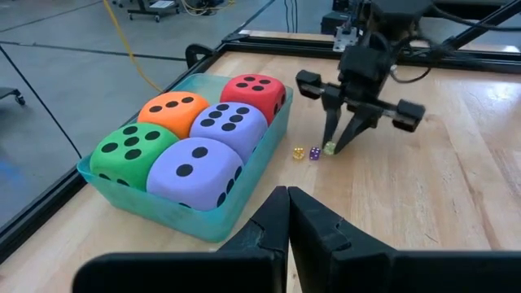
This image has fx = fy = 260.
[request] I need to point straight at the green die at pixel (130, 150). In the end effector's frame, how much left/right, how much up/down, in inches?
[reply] left by 6.0 inches and down by 1.6 inches
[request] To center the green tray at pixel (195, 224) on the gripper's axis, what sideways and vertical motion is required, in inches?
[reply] left by 3.0 inches and down by 4.1 inches
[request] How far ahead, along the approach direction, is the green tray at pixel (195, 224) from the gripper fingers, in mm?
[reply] 124 millimetres
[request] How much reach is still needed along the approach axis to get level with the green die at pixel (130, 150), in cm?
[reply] 16.7 centimetres
